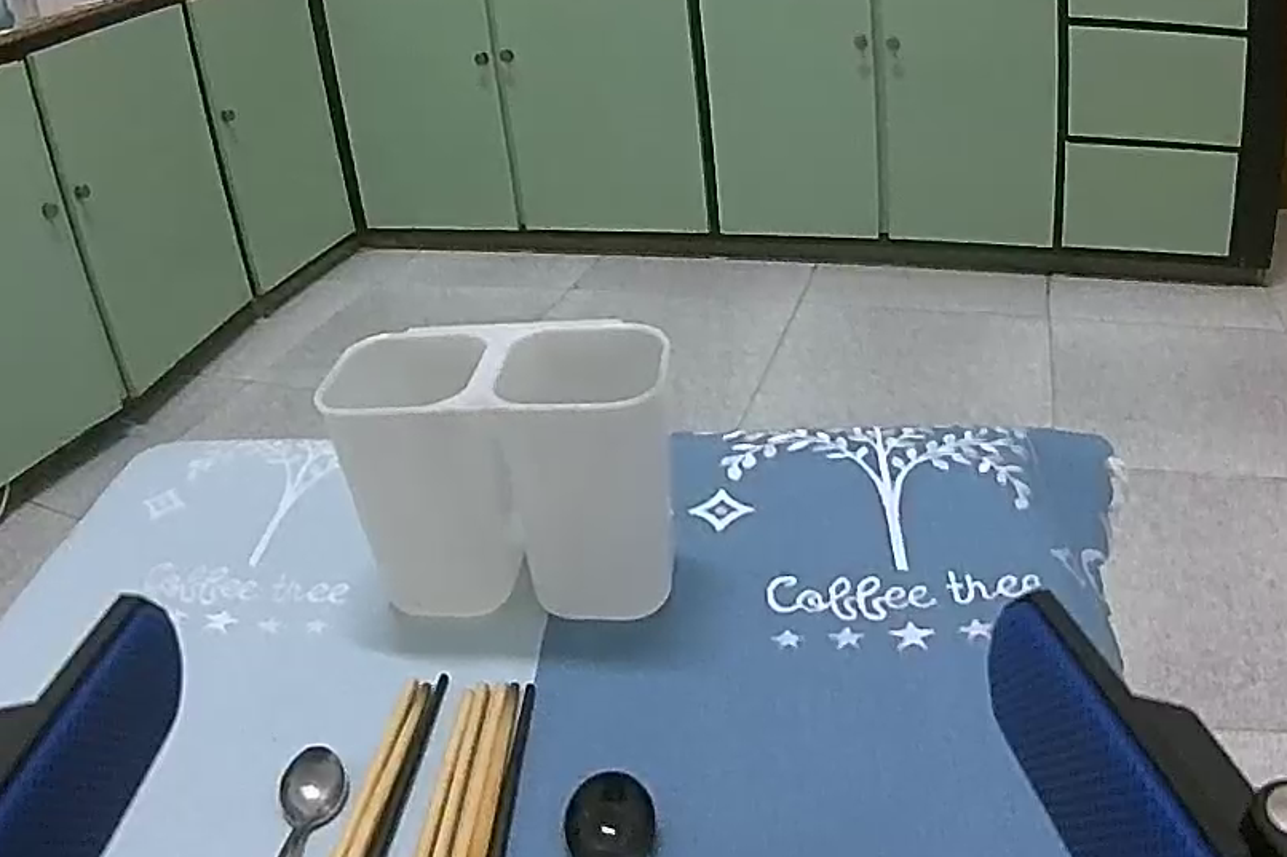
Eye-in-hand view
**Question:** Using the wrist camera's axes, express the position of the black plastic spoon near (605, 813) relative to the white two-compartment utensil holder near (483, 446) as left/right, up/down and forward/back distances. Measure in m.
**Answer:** 0.051 m to the right, then 0.129 m down, then 0.081 m back

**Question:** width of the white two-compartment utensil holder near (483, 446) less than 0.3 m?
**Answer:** yes

